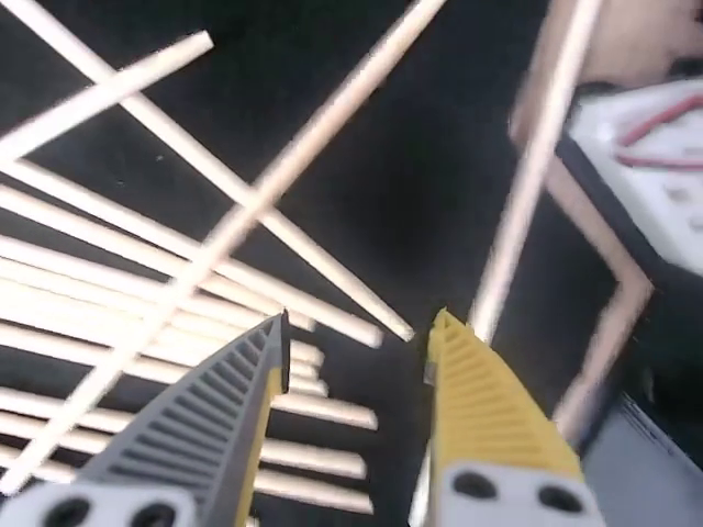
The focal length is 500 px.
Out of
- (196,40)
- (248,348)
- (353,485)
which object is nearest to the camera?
(248,348)

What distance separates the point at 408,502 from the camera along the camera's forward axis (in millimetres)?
174

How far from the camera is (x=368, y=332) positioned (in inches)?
6.23

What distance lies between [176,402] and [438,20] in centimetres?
11.4

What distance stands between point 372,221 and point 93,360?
10.0 cm

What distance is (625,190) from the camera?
13.3 cm

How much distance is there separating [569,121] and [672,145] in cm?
2.6

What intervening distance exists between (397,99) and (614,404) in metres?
0.118

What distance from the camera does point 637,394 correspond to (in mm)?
159

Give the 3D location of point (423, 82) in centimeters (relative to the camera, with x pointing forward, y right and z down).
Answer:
(13.9, 2.3, -4.8)

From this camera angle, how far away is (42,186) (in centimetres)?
14.8

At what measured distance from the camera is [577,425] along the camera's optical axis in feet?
0.542

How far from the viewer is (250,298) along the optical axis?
0.154 meters

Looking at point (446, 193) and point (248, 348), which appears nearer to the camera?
point (248, 348)

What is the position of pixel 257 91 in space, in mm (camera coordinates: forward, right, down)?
(141, -23, -46)

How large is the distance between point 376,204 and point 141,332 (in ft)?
0.273

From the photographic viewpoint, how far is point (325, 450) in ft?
0.558

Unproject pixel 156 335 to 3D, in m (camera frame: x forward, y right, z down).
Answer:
(0.157, -0.057, 0.025)

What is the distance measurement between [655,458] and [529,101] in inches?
4.67

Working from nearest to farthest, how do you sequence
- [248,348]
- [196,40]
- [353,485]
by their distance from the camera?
[248,348] < [196,40] < [353,485]

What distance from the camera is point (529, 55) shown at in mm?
135
